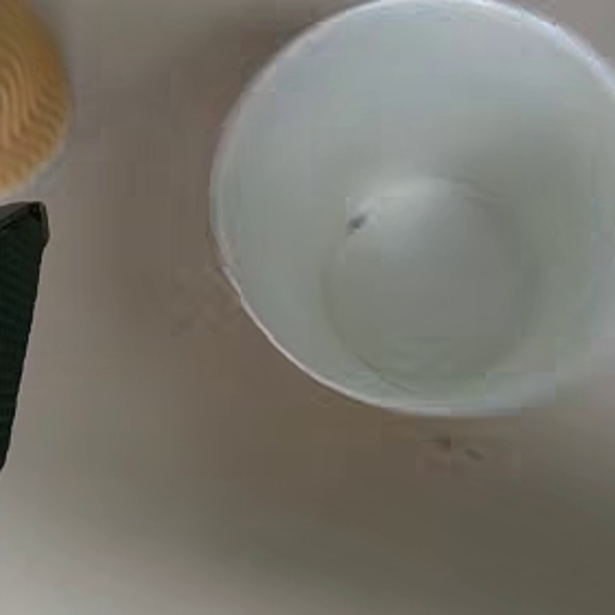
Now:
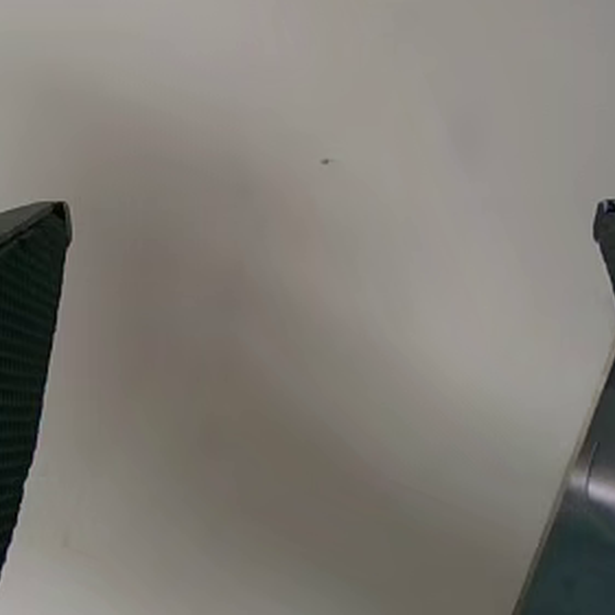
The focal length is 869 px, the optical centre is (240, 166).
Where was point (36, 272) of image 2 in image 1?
on the gripper
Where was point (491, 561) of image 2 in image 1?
out of view
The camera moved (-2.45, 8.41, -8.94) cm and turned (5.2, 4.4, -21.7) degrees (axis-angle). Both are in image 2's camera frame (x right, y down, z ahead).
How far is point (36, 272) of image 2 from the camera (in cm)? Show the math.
In image 1: it moves with the camera, so can't triangulate
Depth by eye ~ 9.3 cm
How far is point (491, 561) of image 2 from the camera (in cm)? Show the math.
In image 1: out of view, so can't triangulate
Depth by eye ~ 26.3 cm
